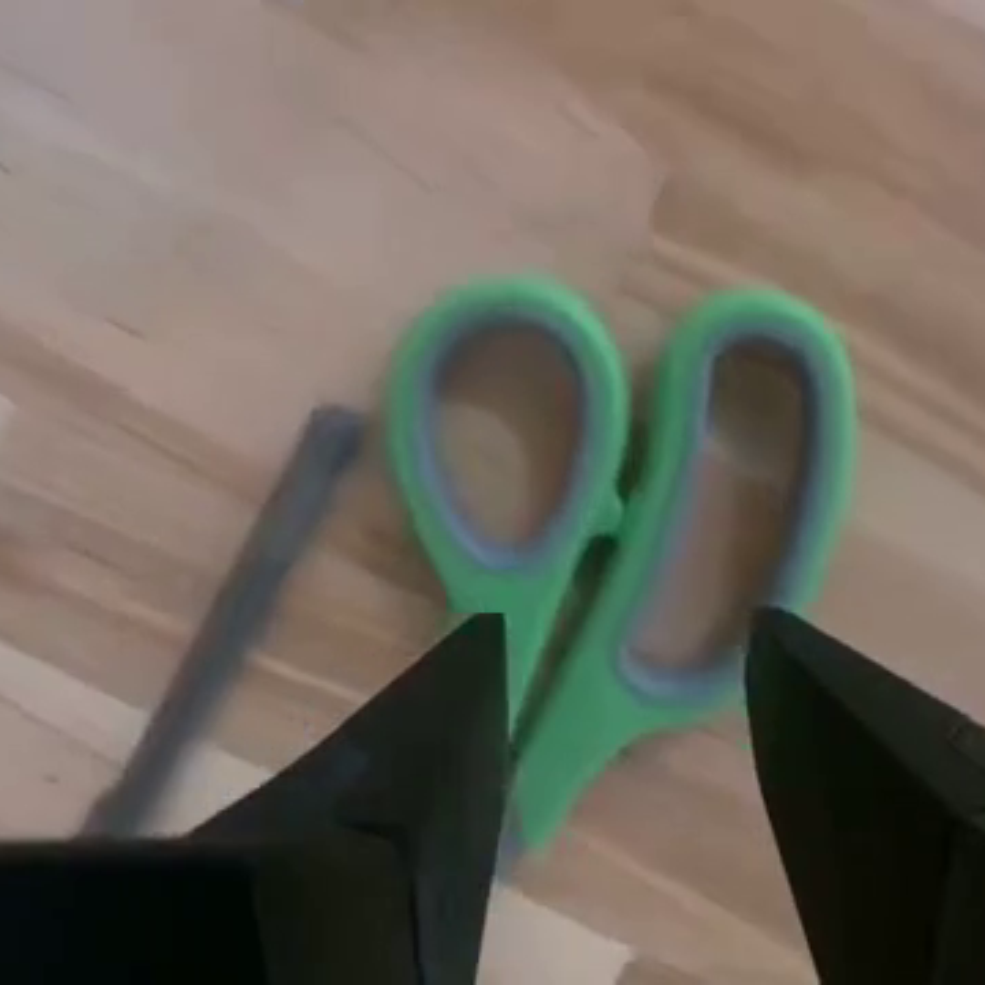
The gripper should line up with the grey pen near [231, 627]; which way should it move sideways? left
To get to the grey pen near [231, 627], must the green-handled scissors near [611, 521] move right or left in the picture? left
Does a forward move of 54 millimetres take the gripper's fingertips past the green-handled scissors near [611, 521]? yes
